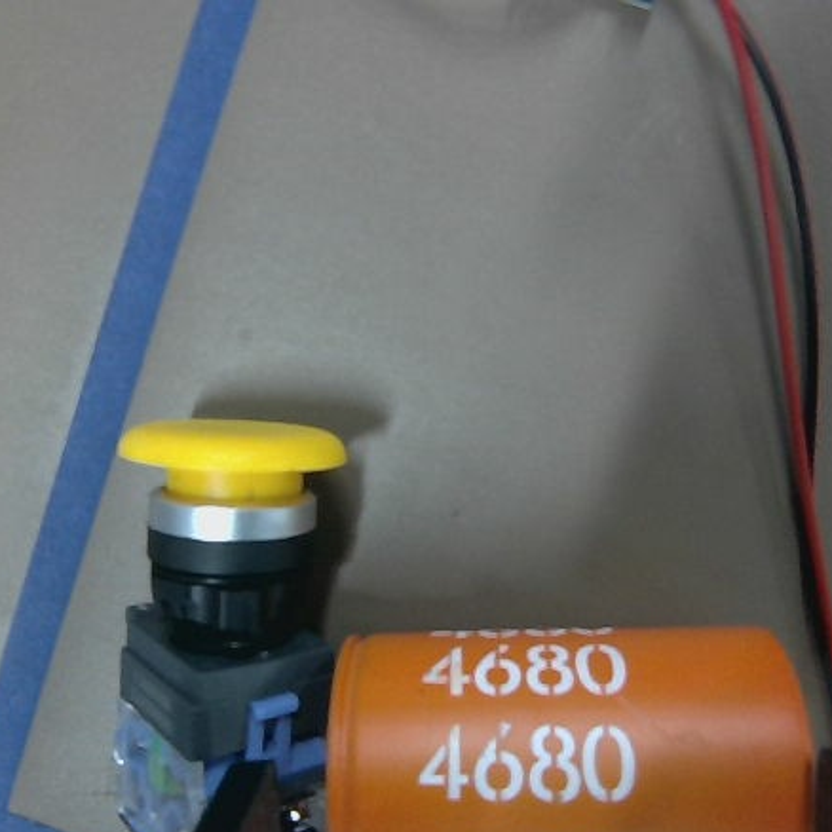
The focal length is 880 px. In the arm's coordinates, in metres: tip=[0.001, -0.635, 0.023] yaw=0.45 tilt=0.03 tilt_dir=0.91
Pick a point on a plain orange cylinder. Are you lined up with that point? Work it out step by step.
Plain orange cylinder: pixel (506, 760)
Spot straight below the gripper: (538, 775)
Offset right in the picture ≈ -0.006 m
Offset up in the picture ≈ 0.010 m
Picture right, in the arm's axes = (cos(yaw), sin(yaw)) = (cos(0.45), sin(0.45)) = (0.900, 0.435)
Picture up, in the arm's axes = (-sin(yaw), cos(yaw)) = (-0.435, 0.900)
Move = offset right · picture right + offset up · picture up = -0.006 · (0.900, 0.435) + 0.010 · (-0.435, 0.900) = (-0.010, 0.006) m
Target = tip + move = (0.001, -0.635) + (-0.010, 0.006) = (-0.009, -0.629) m
Length of the move = √((-0.010)² + 0.006²) = 0.012 m
Lined up (within 0.02 m)? 0.012 < 0.02, so yes
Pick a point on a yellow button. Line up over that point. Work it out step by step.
Yellow button: pixel (219, 460)
Spot straight below the gripper: (538, 775)
Offset right in the picture ≈ -0.052 m
Offset up in the picture ≈ 0.060 m
Picture right, in the arm's axes = (cos(yaw), sin(yaw)) = (cos(0.45), sin(0.45)) = (0.900, 0.435)
Picture up, in the arm's axes = (-sin(yaw), cos(yaw)) = (-0.435, 0.900)
Move = offset right · picture right + offset up · picture up = -0.052 · (0.900, 0.435) + 0.060 · (-0.435, 0.900) = (-0.073, 0.031) m
Target = tip + move = (0.001, -0.635) + (-0.073, 0.031) = (-0.072, -0.604) m
Length of the move = √((-0.073)² + 0.031²) = 0.079 m
Lined up already (within 0.02 m)? 0.079 ≥ 0.02, so no
